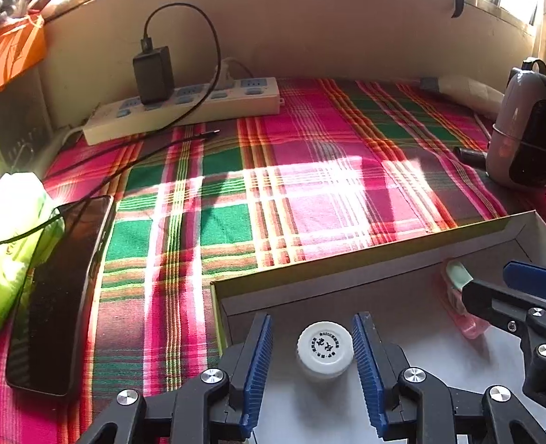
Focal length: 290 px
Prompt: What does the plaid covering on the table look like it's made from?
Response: It looks like it's made of woven fabric.

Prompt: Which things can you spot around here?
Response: Plaid cloth, phone, power strip, plugged-in black adapter, cables, open box, white-capped item, black gripper

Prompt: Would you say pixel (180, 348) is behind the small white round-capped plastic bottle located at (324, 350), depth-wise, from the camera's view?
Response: yes

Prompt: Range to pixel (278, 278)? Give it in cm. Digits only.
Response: 14.0

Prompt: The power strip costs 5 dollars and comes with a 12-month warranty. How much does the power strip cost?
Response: The power strip costs 5 dollars.

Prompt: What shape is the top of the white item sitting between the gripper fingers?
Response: Round, like a disc

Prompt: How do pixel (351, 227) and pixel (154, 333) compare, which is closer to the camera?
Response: pixel (154, 333)

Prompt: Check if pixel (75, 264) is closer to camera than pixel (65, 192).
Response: yes

